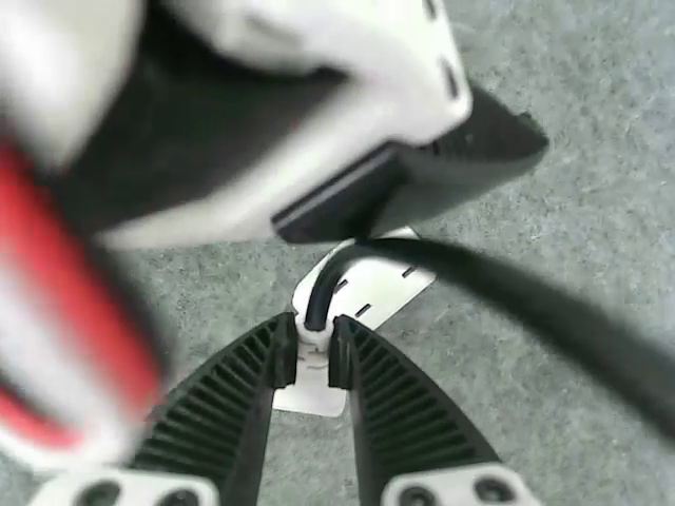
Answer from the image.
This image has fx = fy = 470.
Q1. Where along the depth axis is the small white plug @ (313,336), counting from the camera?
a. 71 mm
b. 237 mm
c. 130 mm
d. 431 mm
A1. c. 130 mm

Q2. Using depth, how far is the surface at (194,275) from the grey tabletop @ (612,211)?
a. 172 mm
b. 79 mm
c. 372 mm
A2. a. 172 mm

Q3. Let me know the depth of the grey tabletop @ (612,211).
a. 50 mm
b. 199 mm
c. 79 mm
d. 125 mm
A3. b. 199 mm

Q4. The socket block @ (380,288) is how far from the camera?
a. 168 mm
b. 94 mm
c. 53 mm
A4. a. 168 mm

